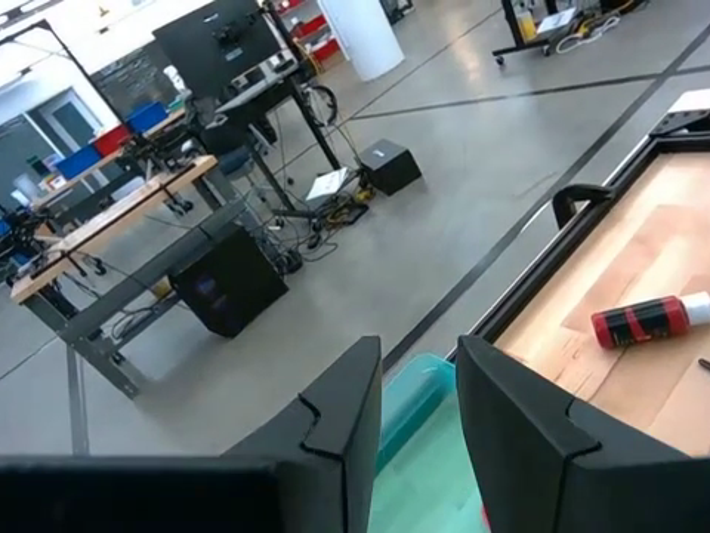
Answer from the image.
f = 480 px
> the depth at the red bottle at (663, 317)? Answer in centimetres. Tell me briefly.
About 42.4 centimeters from the camera.
> does the gripper need to shift right to line up with the red bottle at (663, 317)
Return a boolean.
True
> How much further along its pointing direction must the tool tip go to reach the level of the white cap at (700, 304)? Answer in centimetres. Tell me briefly.
Around 28.7 centimeters forward.
> left or right for the white cap at (700, 304)
Tell me briefly.
That's right.
